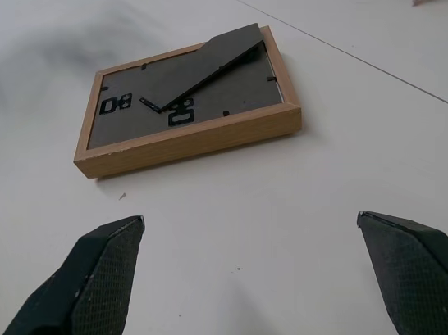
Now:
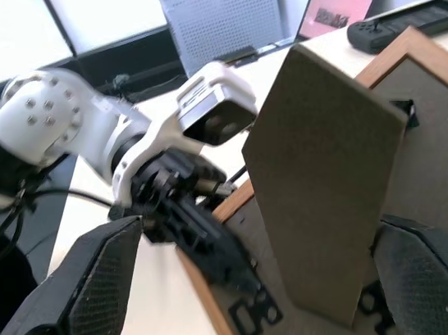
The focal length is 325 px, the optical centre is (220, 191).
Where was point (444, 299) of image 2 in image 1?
on the gripper
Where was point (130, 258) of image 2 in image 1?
on the gripper
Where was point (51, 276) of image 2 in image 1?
on the gripper
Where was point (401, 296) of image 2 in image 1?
on the gripper
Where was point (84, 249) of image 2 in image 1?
on the gripper
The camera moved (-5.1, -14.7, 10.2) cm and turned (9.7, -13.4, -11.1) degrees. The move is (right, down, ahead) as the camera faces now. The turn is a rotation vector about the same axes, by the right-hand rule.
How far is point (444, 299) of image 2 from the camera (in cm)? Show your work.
In image 1: it moves with the camera, so can't triangulate
Depth by eye ≈ 6.5 cm
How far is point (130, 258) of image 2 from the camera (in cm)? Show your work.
In image 1: it moves with the camera, so can't triangulate
Depth by eye ≈ 8.9 cm
